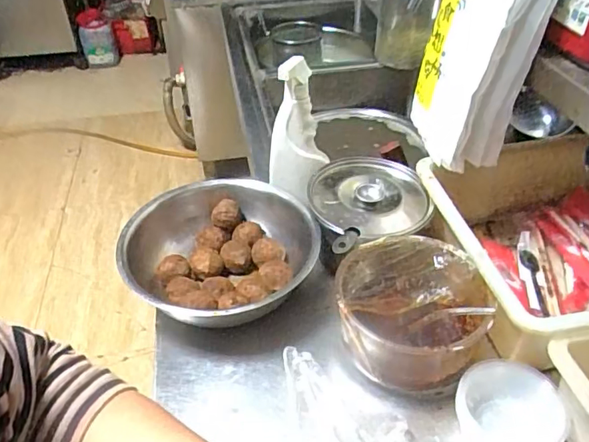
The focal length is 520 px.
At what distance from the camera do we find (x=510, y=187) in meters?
0.816

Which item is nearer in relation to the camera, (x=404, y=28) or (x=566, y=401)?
(x=566, y=401)

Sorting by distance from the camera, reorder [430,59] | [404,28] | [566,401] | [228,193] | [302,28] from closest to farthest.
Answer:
[566,401]
[430,59]
[228,193]
[404,28]
[302,28]

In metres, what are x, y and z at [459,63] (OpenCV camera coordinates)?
(0.212, -0.203, 0.671)

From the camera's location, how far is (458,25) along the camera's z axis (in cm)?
63.3

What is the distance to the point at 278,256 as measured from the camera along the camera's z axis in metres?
0.738

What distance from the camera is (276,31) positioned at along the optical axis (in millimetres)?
1637

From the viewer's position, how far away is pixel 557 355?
0.518 m

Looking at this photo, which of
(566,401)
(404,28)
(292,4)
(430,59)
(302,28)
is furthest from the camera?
(292,4)

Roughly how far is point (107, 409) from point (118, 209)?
2175mm

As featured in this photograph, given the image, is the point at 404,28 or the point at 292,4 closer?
the point at 404,28

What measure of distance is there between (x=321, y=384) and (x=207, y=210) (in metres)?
0.330

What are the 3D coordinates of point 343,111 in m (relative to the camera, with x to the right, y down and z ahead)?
(0.133, -0.298, 1.413)

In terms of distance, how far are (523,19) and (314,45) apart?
1157 millimetres

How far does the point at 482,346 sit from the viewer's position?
0.594m

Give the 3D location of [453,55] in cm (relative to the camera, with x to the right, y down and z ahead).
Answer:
(20.2, -21.0, 66.4)

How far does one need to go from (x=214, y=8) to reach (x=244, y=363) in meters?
1.471

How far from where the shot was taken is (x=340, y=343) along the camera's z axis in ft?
2.129

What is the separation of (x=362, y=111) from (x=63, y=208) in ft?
4.622

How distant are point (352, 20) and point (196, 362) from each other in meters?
1.592

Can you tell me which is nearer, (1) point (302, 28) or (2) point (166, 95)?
(1) point (302, 28)

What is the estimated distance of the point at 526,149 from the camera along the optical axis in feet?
2.569

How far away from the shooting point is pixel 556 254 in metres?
0.759
